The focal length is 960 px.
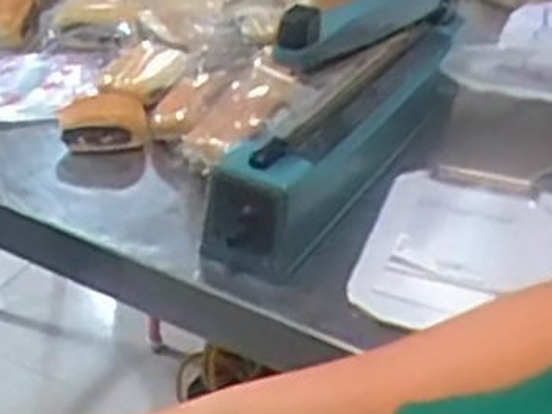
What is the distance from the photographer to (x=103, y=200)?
82.7 centimetres

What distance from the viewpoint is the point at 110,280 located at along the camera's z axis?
0.816 m

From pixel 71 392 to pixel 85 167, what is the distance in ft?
2.518

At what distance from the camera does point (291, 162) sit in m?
0.739

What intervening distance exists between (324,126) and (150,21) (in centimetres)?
30.7

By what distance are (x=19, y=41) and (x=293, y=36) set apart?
437 mm

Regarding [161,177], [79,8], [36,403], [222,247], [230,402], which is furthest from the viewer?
[36,403]

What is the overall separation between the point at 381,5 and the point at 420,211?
0.598 feet

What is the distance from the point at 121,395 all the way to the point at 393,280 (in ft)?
3.063

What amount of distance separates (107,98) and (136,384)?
816 mm

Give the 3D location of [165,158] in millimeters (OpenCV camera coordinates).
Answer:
(-99, -44, 860)

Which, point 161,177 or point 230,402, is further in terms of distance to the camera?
point 161,177

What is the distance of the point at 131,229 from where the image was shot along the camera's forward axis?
2.660ft

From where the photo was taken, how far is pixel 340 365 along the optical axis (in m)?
0.376

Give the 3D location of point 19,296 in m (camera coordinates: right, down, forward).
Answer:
(-0.436, 0.153, 1.622)

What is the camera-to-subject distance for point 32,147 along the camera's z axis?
86.8 cm

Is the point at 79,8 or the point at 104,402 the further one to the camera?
the point at 104,402

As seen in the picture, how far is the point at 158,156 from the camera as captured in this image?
861 millimetres

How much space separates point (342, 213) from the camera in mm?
828

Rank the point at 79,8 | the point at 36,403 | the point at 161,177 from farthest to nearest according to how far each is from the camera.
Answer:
the point at 36,403
the point at 79,8
the point at 161,177

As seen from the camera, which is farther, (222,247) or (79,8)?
(79,8)

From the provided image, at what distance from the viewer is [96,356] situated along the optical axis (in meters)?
1.612

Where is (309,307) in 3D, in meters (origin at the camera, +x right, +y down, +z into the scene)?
(0.028, 0.085, 0.814)
